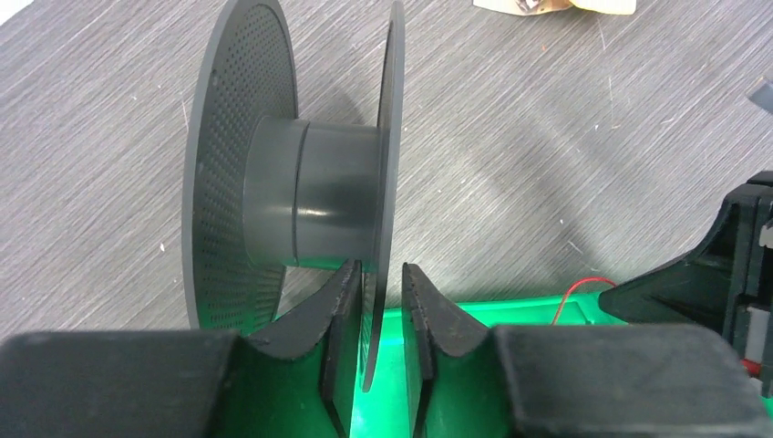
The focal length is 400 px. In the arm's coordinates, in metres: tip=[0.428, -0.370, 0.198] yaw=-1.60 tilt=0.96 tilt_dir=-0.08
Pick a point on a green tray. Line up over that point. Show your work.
Green tray: at (379, 415)
Spot straight below the gripper: (379, 268)
Offset right in the picture ≈ 0.012 m
Offset up in the picture ≈ -0.126 m
Picture right, in the arm's axes = (cos(yaw), sin(yaw)) = (cos(-1.60), sin(-1.60)) = (-0.029, -1.000)
Picture up, in the arm's axes = (-sin(yaw), cos(yaw)) = (1.000, -0.029)
Move = offset right × picture right + offset up × picture up = 0.012 × (-0.029, -1.000) + (-0.126) × (1.000, -0.029) = (-0.126, -0.008) m
New position = tip + move = (0.428, -0.370) + (-0.126, -0.008) = (0.302, -0.378) m
Distance to move = √((-0.126)² + (-0.008)²) = 0.126 m
Lined up to begin with (within 0.02 m)? 0.126 ≥ 0.02, so no
